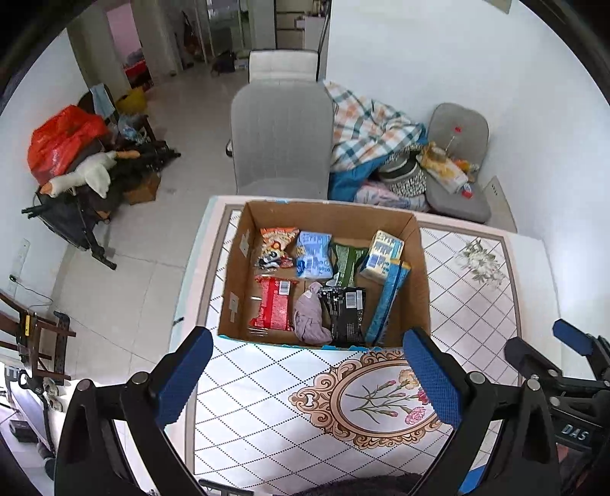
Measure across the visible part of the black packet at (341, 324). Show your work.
Real size ≈ 10.9 cm
Edges: (341, 346), (342, 287)
Apparent size = √((342 − 341)² + (346 − 287)²) = 59 px
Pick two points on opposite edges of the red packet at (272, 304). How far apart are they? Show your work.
Real size ≈ 9.4 cm
Edges: (270, 328), (276, 278)
Apparent size = √((276 − 270)² + (328 − 278)²) = 50 px
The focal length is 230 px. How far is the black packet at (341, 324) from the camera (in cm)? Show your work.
Distance = focal length × real size / apparent size = 230 × 10.9 / 59 = 42.5 cm
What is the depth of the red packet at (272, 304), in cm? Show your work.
Distance = focal length × real size / apparent size = 230 × 9.4 / 50 = 43.2 cm
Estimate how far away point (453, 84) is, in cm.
73.7
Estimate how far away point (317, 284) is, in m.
0.437
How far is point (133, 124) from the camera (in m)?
1.290
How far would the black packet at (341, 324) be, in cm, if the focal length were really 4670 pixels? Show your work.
Distance = focal length × real size / apparent size = 4670 × 10.9 / 59 = 862.8 cm
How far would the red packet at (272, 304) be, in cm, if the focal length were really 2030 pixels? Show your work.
Distance = focal length × real size / apparent size = 2030 × 9.4 / 50 = 381.6 cm
